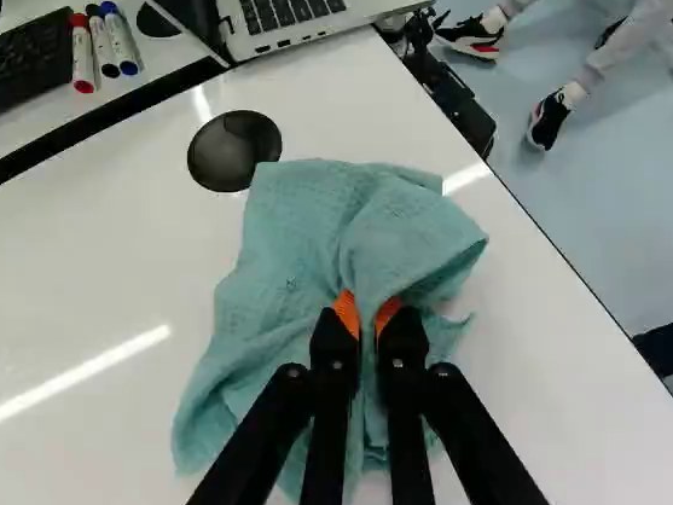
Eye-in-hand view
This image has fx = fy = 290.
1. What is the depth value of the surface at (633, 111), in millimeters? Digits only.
1074
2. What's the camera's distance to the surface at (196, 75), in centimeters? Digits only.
32.1
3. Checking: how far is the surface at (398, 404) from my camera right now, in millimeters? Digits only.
109
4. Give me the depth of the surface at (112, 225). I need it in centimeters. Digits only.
27.4
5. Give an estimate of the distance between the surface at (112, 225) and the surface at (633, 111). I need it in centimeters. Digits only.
175.9
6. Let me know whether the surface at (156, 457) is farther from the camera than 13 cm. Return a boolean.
True
